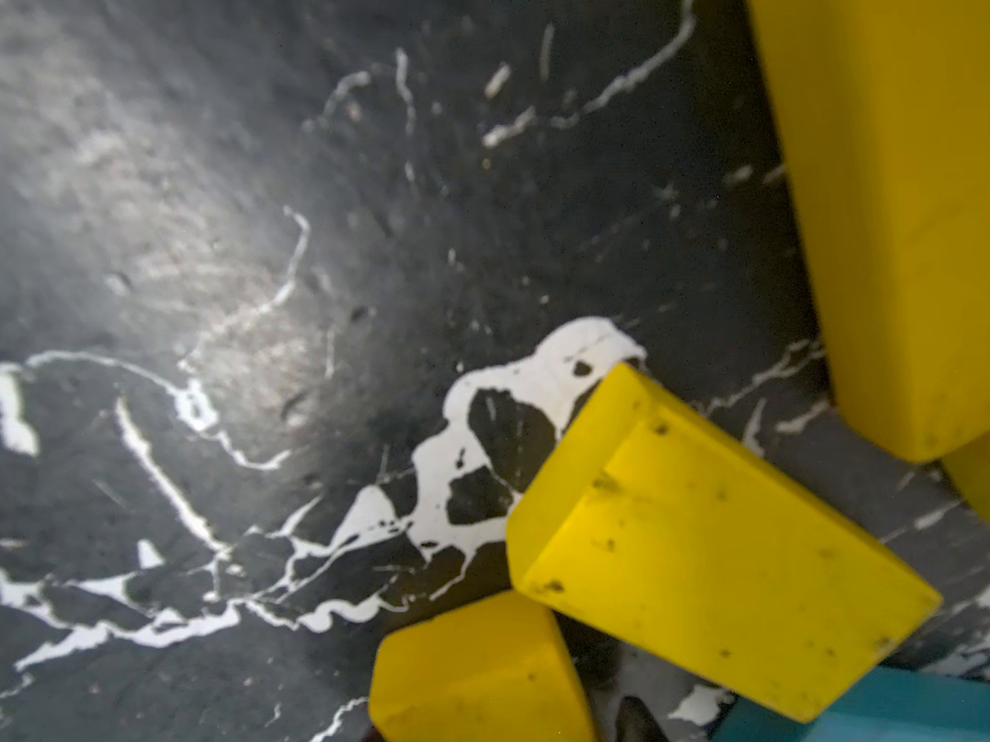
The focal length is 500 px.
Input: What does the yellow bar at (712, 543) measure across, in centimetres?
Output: 3.0
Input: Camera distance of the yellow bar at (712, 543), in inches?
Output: 2.5
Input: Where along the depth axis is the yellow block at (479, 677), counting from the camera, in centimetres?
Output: 7.2
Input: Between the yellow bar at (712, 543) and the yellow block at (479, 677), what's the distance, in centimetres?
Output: 3.7
